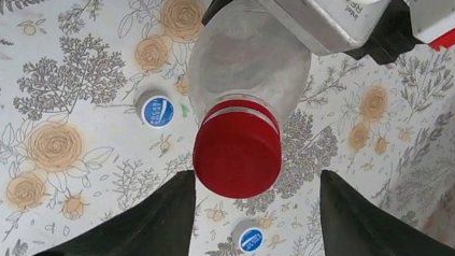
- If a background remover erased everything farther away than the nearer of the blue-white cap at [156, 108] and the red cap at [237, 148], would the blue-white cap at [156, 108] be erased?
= yes
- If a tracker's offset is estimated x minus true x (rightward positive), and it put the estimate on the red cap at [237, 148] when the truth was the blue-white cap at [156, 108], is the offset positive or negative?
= positive
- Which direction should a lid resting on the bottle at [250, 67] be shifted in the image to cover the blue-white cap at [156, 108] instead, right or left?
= left
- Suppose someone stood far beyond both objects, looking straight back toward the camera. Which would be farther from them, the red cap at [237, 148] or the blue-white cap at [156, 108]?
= the red cap
